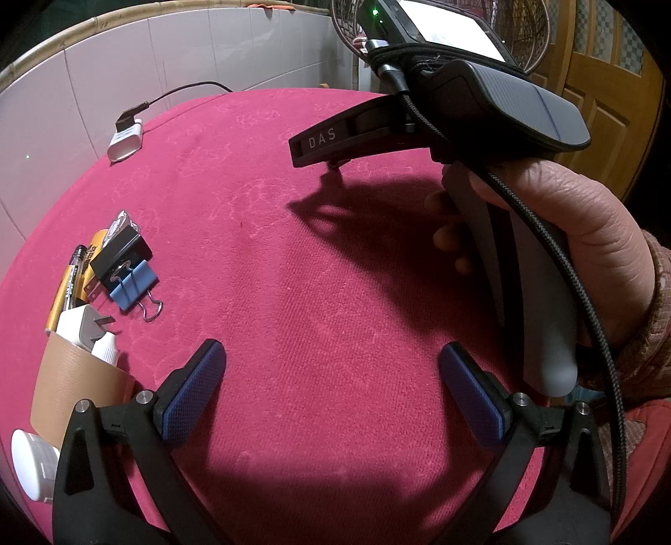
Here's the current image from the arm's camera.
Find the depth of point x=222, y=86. Approx. 35.9 cm
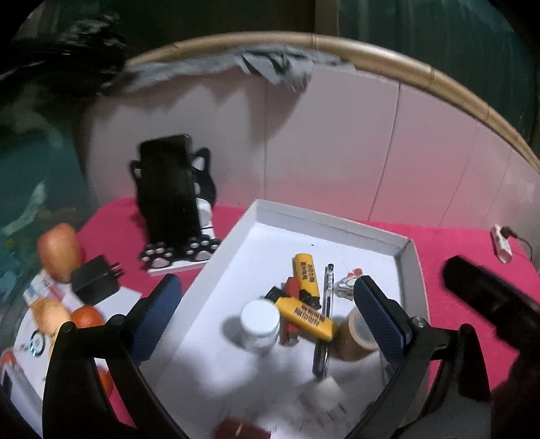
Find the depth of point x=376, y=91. Approx. 22.1 cm
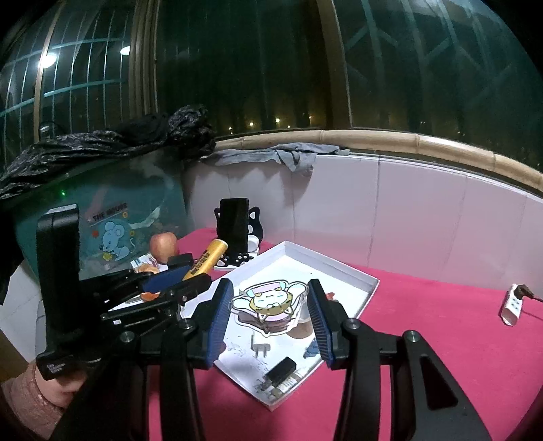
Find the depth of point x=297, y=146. Approx. 43.1 cm
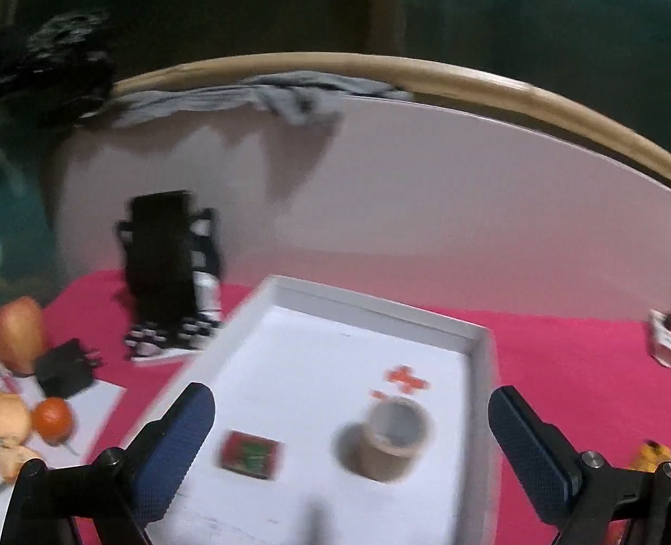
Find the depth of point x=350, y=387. Approx. 29.4 cm
